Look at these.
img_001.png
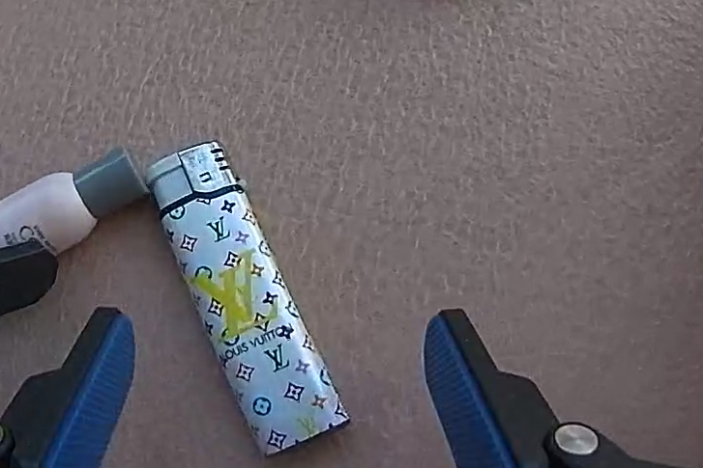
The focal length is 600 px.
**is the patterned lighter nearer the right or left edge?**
left

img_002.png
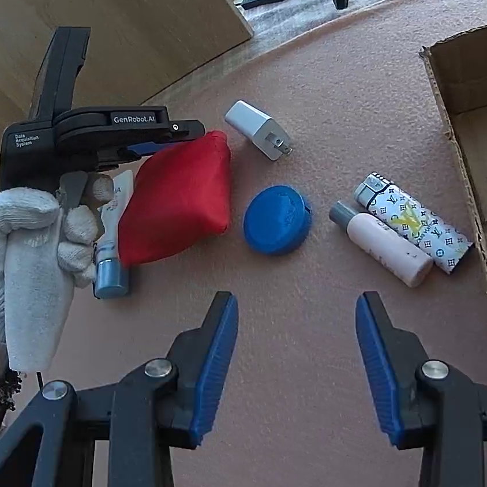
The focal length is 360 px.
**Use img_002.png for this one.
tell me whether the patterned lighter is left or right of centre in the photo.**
right

